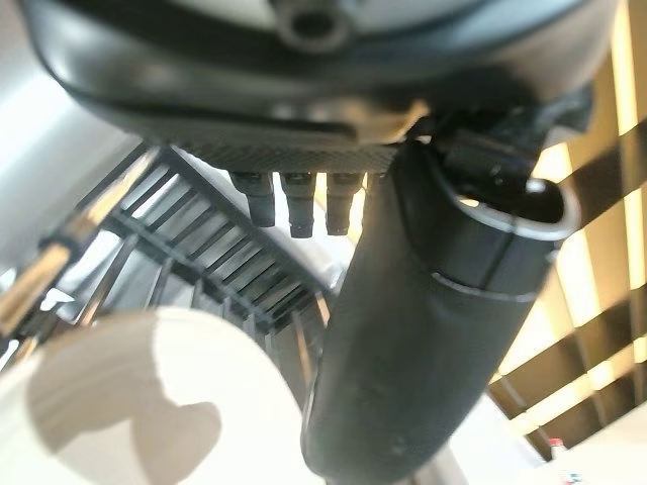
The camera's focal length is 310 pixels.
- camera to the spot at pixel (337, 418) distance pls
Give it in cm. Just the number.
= 7.7
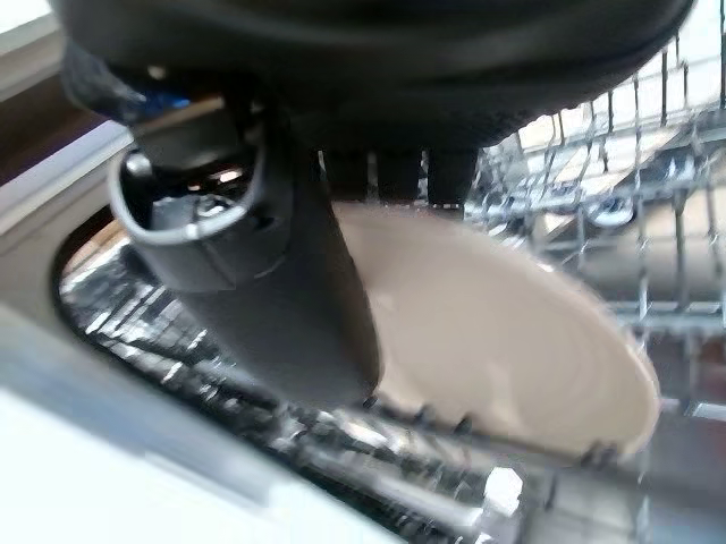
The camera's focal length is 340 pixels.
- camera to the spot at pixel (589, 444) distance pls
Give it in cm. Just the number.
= 11.8
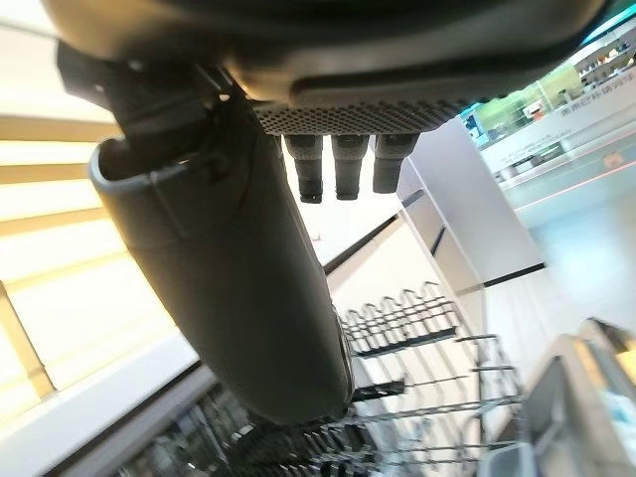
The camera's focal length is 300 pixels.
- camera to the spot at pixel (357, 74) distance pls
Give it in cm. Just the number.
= 5.1
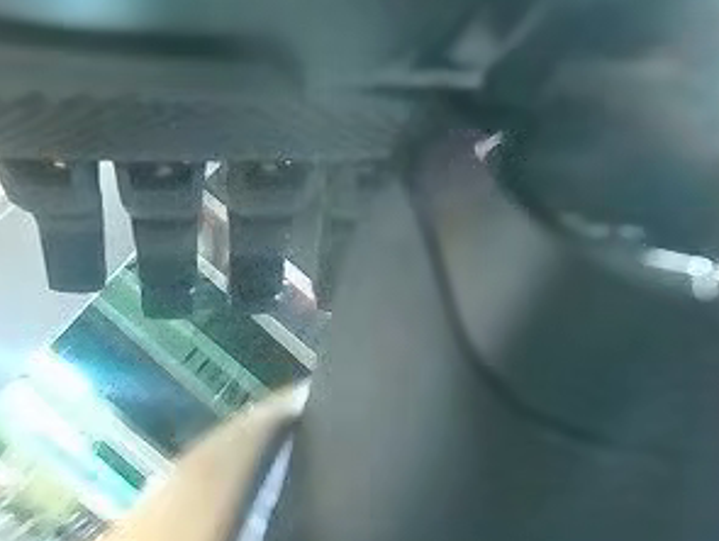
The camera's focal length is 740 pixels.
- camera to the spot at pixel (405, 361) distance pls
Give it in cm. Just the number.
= 6.1
